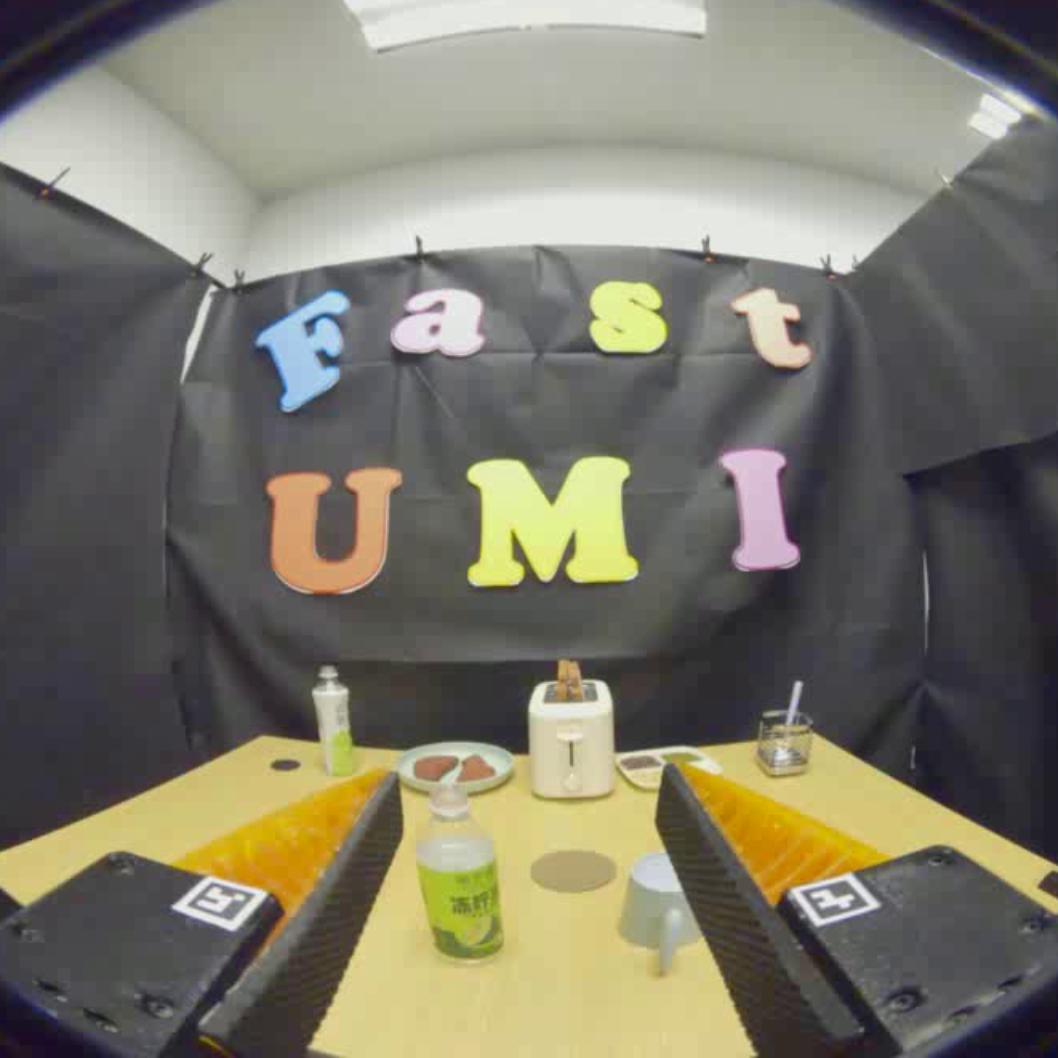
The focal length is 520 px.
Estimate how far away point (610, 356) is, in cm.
110.3
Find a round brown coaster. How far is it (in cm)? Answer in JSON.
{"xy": [573, 873], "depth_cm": 47.6}
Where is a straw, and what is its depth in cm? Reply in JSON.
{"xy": [794, 703], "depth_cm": 75.2}
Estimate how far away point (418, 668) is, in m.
1.016
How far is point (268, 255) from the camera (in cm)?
118.7
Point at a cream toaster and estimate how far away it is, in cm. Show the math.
Location: (570, 737)
Endpoints: (528, 740), (613, 737)
Size in pixels = sqrt((613 - 528)**2 + (740 - 737)**2) = 85 px
Real size ~ 12.1 cm
Depth = focal length * real size / size in pixels = 520 * 12.1 / 85 = 74.0 cm
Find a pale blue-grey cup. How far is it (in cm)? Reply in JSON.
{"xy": [658, 909], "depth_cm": 31.6}
